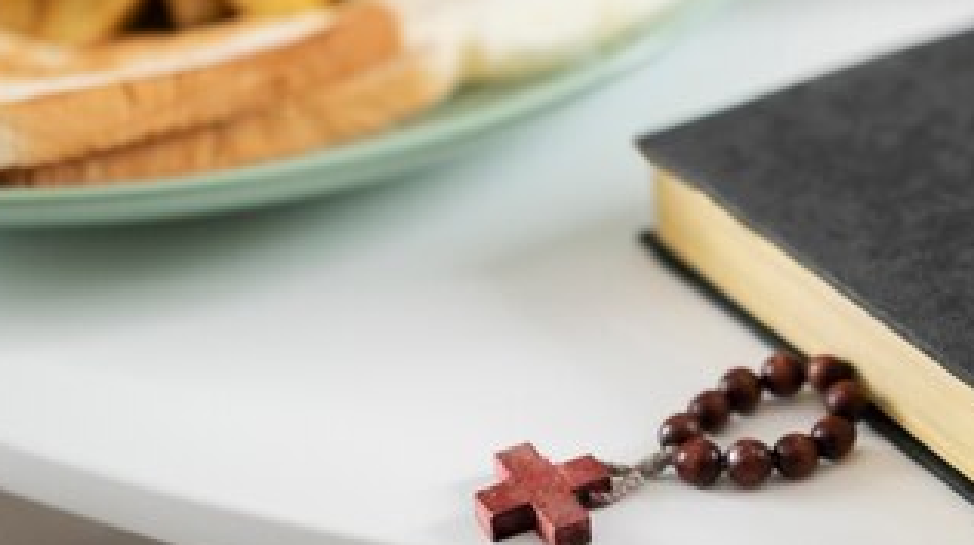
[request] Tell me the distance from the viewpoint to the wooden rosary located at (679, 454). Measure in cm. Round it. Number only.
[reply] 56
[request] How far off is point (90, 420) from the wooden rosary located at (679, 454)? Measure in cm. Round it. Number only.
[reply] 12
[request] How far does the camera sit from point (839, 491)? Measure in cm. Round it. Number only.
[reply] 56
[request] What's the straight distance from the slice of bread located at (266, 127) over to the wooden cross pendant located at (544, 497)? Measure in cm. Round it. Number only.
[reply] 13
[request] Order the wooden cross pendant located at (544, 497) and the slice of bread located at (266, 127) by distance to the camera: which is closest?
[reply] wooden cross pendant
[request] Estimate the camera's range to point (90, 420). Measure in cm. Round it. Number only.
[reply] 58
